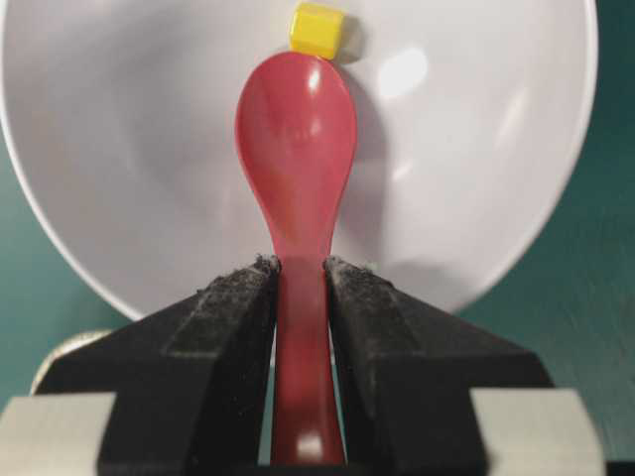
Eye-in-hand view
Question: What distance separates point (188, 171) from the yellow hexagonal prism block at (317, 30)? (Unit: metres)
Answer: Estimated: 0.059 m.

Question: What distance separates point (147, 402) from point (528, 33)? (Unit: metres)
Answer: Estimated: 0.145 m.

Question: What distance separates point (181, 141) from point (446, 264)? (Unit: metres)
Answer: Estimated: 0.093 m.

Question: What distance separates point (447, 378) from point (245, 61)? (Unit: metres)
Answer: Estimated: 0.152 m.

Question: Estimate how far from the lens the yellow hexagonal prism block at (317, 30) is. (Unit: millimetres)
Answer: The camera is 198 mm from the yellow hexagonal prism block at (317, 30).

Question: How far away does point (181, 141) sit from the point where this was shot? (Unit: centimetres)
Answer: About 20.5 cm.

